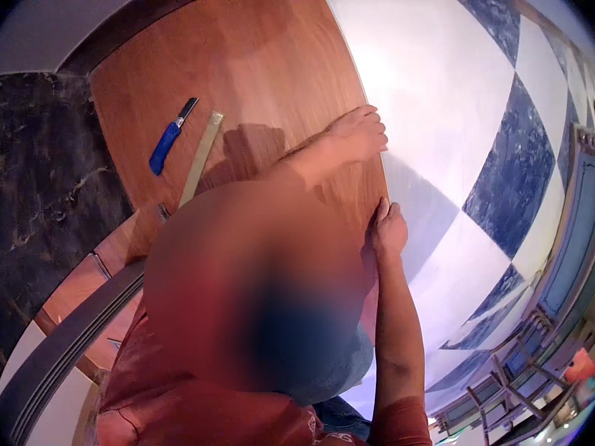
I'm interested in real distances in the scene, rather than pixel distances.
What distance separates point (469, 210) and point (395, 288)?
0.433m

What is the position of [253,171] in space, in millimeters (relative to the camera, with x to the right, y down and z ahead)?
(-96, -113, 485)

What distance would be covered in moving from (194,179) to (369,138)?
1.200ft

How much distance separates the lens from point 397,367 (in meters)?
0.309

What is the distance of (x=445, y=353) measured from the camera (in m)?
1.034

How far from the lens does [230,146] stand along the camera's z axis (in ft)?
1.501

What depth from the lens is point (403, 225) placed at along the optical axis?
48.3 cm

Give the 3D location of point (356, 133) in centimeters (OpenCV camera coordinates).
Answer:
(10.5, -16.0, 38.0)

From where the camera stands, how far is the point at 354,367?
201mm

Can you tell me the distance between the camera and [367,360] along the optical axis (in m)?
0.215

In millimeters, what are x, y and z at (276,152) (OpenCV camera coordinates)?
(-45, -151, 476)

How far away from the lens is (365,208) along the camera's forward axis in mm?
514

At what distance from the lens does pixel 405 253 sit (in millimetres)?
649

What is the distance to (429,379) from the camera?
1131 mm
